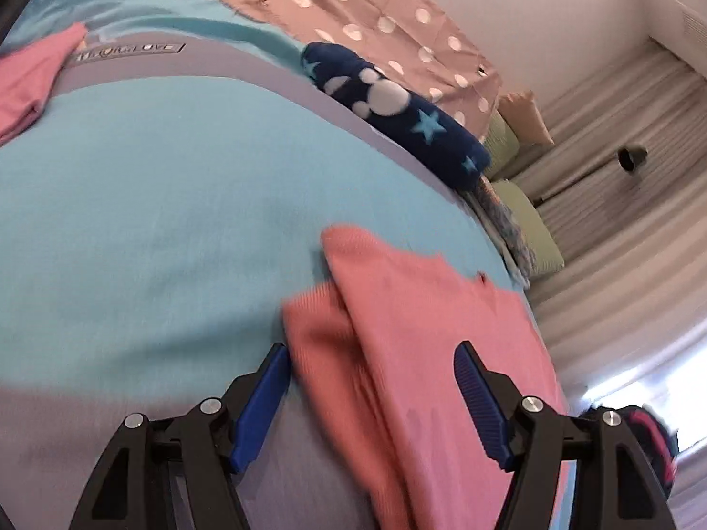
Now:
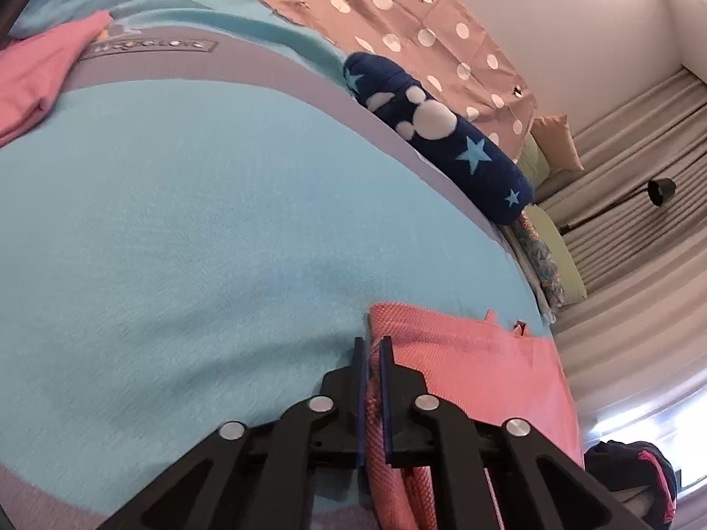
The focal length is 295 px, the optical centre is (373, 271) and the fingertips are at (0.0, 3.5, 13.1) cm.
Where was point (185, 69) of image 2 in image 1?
[158, 69]
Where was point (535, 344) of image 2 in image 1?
[497, 293]
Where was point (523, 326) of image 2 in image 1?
[483, 276]
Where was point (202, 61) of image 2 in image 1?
[173, 61]
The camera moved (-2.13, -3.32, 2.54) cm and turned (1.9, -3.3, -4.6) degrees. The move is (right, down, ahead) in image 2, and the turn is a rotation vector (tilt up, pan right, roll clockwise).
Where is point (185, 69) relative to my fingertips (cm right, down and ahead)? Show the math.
In image 1: (158, 69)
Lens distortion: too large to triangulate
Estimated depth ≈ 14.9 cm
Right of the camera ≈ -14.4 cm
Down from the camera ≈ -15.5 cm
From the fingertips = (right, down, depth) − fingertips = (-14.4, -15.5, 14.9) − (0.0, 3.5, 13.1) = (-14.4, -19.0, 1.8) cm
Between the fingers? no
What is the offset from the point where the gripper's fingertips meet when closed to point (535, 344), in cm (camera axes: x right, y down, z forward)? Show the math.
In image 1: (497, 293)
Lens distortion: too large to triangulate
Estimated depth ≈ 28.9 cm
Right of the camera ≈ 18.1 cm
Down from the camera ≈ 8.1 cm
From the fingertips = (right, down, depth) − fingertips = (18.1, 8.1, 28.9) − (0.0, 3.5, 13.1) = (18.1, 4.6, 15.8) cm
Between the fingers? no
